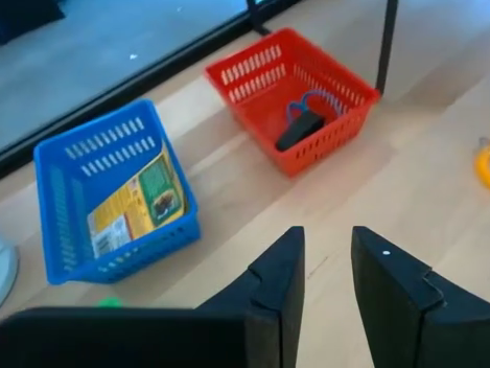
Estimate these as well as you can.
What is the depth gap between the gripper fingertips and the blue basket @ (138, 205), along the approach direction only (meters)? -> 0.170 m or so.
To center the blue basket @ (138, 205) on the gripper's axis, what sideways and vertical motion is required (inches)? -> Move 5.8 in left and 2.4 in down.
